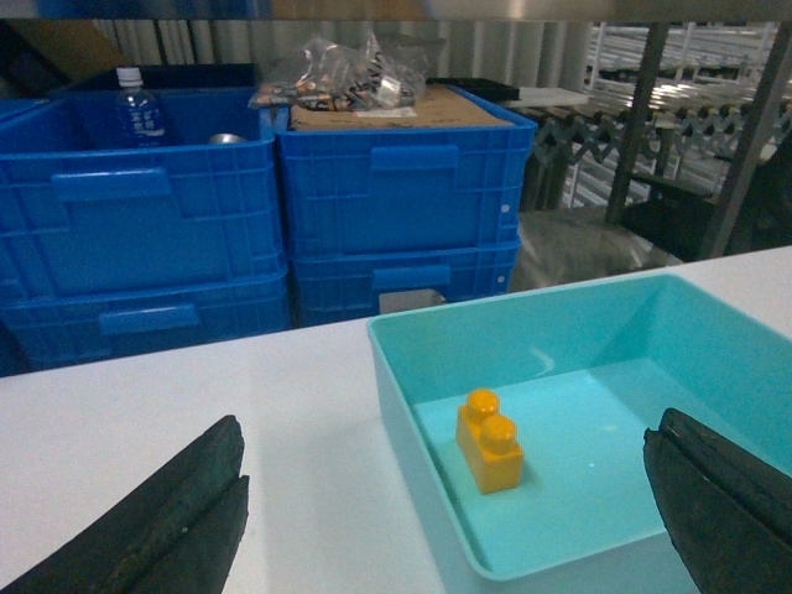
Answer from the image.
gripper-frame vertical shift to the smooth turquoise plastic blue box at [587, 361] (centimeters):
down by 23.5
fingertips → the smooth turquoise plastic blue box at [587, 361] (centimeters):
44.5
